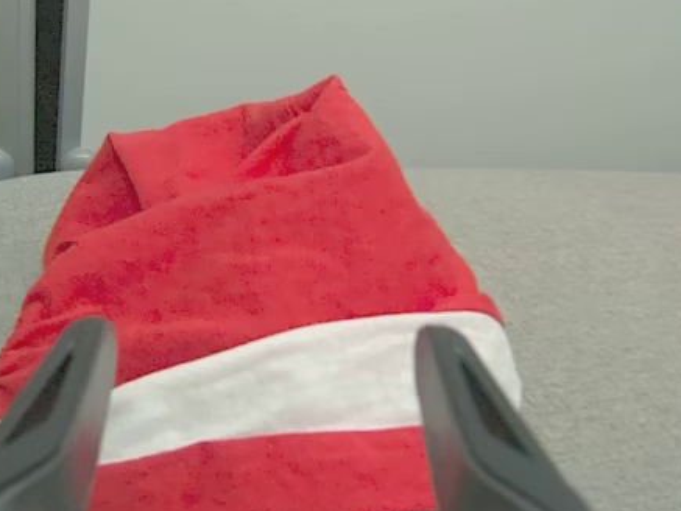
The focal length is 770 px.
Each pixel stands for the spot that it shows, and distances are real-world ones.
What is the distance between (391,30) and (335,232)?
23.60 inches

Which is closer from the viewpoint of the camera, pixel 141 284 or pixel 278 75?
pixel 141 284

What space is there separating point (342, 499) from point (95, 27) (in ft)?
1.866

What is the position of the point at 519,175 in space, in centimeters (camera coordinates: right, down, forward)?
(11.7, -5.2, 52.1)

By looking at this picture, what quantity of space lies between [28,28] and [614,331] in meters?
0.523

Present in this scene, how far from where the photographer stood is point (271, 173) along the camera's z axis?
0.869 ft

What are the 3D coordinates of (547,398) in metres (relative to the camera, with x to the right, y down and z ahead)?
(0.080, 0.056, 0.301)

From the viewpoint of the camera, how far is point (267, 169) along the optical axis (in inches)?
10.45

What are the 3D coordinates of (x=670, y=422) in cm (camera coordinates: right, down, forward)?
(12.8, 6.6, 30.5)

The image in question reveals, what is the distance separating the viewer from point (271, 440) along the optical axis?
0.198 meters

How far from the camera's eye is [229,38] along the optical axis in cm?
71.1

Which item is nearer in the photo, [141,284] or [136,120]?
[141,284]

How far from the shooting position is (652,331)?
36.6 centimetres

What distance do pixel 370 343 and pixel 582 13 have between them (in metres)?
0.766

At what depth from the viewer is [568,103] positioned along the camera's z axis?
941 millimetres

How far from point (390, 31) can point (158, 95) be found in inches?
9.50

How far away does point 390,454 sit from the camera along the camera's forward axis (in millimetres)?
200

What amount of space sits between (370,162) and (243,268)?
53 mm

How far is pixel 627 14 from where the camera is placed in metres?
0.903

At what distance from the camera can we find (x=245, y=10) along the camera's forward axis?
27.75 inches
